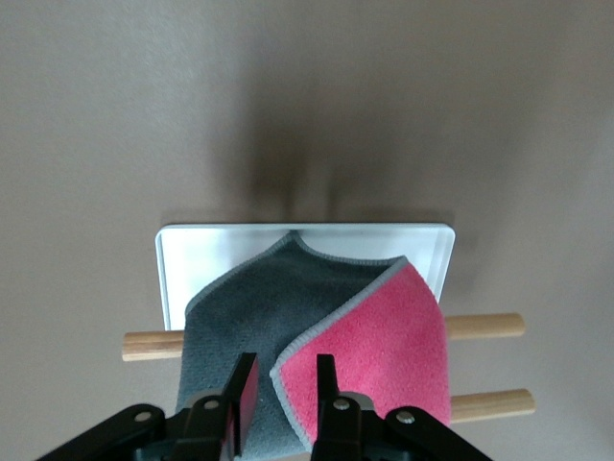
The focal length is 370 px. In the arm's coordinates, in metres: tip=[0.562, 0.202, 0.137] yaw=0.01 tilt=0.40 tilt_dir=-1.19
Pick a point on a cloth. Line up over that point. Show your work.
Cloth: pixel (327, 327)
Going straight down, the gripper lands at: (277, 306)
Offset right in the image ≈ 0.025 m
Offset up in the image ≈ -0.005 m
Image right, in the arm's axes = (cos(yaw), sin(yaw)) = (cos(0.01), sin(0.01)) = (1.000, 0.010)
Image up, in the arm's axes = (-sin(yaw), cos(yaw)) = (-0.010, 1.000)
Move = offset right · image right + offset up · image up = 0.025 · (1.000, 0.010) + (-0.005) · (-0.010, 1.000) = (0.025, -0.005) m
Goal = tip + move = (0.562, 0.202) + (0.025, -0.005) = (0.587, 0.197) m
Distance to move = √(0.025² + (-0.005)²) = 0.025 m
Lined up before moving (within 0.02 m)? 0.025 ≥ 0.02, so no
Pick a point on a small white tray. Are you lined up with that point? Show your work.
Small white tray: pixel (207, 255)
Going straight down, the gripper lands at: (277, 306)
Offset right in the image ≈ -0.049 m
Offset up in the image ≈ -0.016 m (as if seen from straight overhead; perspective puts the point's pixel above the landing spot)
Image right, in the arm's axes = (cos(yaw), sin(yaw)) = (cos(0.01), sin(0.01)) = (1.000, 0.010)
Image up, in the arm's axes = (-sin(yaw), cos(yaw)) = (-0.010, 1.000)
Move = offset right · image right + offset up · image up = -0.049 · (1.000, 0.010) + (-0.016) · (-0.010, 1.000) = (-0.049, -0.016) m
Goal = tip + move = (0.562, 0.202) + (-0.049, -0.016) = (0.513, 0.186) m
Distance to move = √((-0.049)² + (-0.016)²) = 0.052 m
Lined up (within 0.02 m)? 0.052 ≥ 0.02, so no
